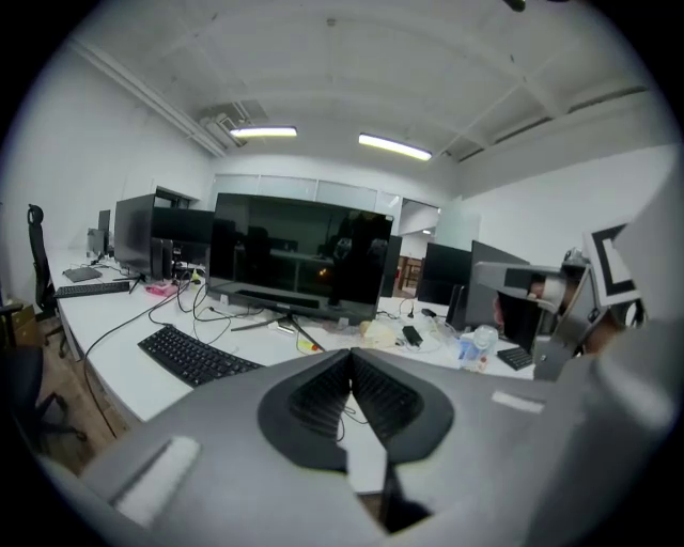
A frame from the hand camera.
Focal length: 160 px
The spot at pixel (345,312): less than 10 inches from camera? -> No.
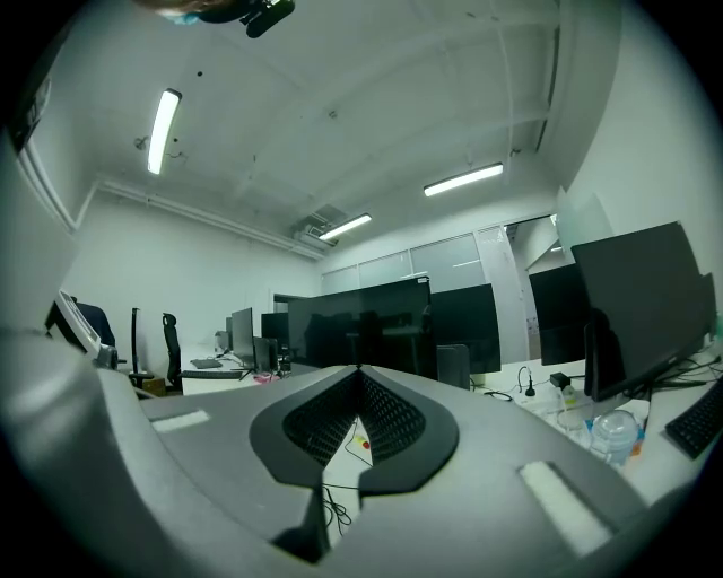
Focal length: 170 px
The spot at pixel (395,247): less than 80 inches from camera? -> No.
